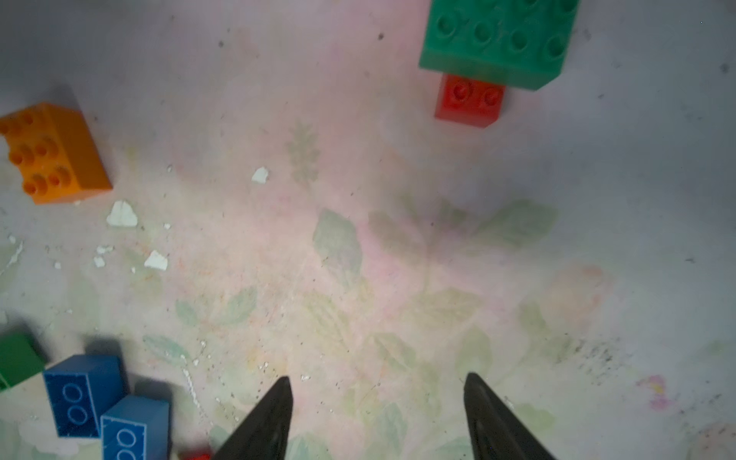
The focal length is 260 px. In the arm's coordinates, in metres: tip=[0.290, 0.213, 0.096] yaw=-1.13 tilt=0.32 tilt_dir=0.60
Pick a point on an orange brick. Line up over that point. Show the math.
Orange brick: at (75, 165)
Spot straight below the gripper: (379, 297)
Offset right in the picture ≈ -0.181 m
Offset up in the picture ≈ 0.080 m
Picture right, in the arm's axes = (cos(yaw), sin(yaw)) = (cos(-1.13), sin(-1.13)) = (0.427, -0.904)
Picture up, in the arm's axes = (-sin(yaw), cos(yaw)) = (0.904, 0.427)
Move = offset right × picture right + offset up × picture up = -0.181 × (0.427, -0.904) + 0.080 × (0.904, 0.427) = (-0.005, 0.198) m
New position = tip + move = (0.290, 0.213) + (-0.005, 0.198) = (0.285, 0.411) m
Distance to move = √((-0.005)² + 0.198²) = 0.198 m
Lined up before the move (within 0.02 m)? 0.198 ≥ 0.02, so no
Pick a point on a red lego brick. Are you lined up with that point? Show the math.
Red lego brick: at (469, 99)
Spot straight below the gripper: (379, 297)
Offset right in the picture ≈ 0.047 m
Offset up in the picture ≈ 0.113 m
Picture right, in the arm's axes = (cos(yaw), sin(yaw)) = (cos(-1.13), sin(-1.13)) = (0.427, -0.904)
Picture up, in the arm's axes = (-sin(yaw), cos(yaw)) = (0.904, 0.427)
Move = offset right × picture right + offset up × picture up = 0.047 × (0.427, -0.904) + 0.113 × (0.904, 0.427) = (0.122, 0.006) m
New position = tip + move = (0.290, 0.213) + (0.122, 0.006) = (0.412, 0.219) m
Distance to move = √(0.122² + 0.006²) = 0.122 m
Lined up (within 0.02 m)? 0.122 ≥ 0.02, so no
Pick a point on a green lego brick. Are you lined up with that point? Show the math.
Green lego brick: at (499, 42)
Spot straight below the gripper: (379, 297)
Offset right in the picture ≈ 0.053 m
Offset up in the picture ≈ 0.130 m
Picture right, in the arm's axes = (cos(yaw), sin(yaw)) = (cos(-1.13), sin(-1.13)) = (0.427, -0.904)
Picture up, in the arm's axes = (-sin(yaw), cos(yaw)) = (0.904, 0.427)
Move = offset right × picture right + offset up × picture up = 0.053 × (0.427, -0.904) + 0.130 × (0.904, 0.427) = (0.140, 0.008) m
New position = tip + move = (0.290, 0.213) + (0.140, 0.008) = (0.430, 0.221) m
Distance to move = √(0.140² + 0.008²) = 0.140 m
Lined up (within 0.02 m)? 0.140 ≥ 0.02, so no
